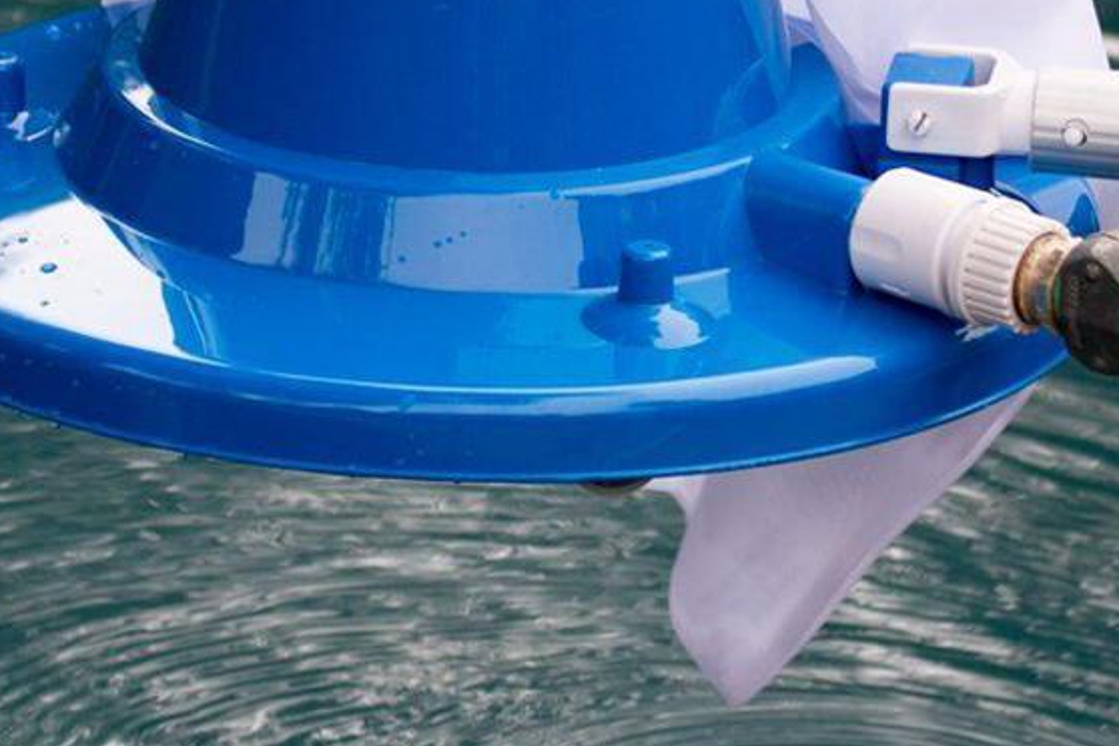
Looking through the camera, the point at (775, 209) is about one hundred fifty-seven centimetres away.
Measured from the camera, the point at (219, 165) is one hundred fifty-six centimetres away.
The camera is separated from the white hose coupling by one hundred fifty-three centimetres.
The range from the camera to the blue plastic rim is one hundred fifty-four centimetres.
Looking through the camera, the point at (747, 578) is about one hundred seventy-three centimetres away.
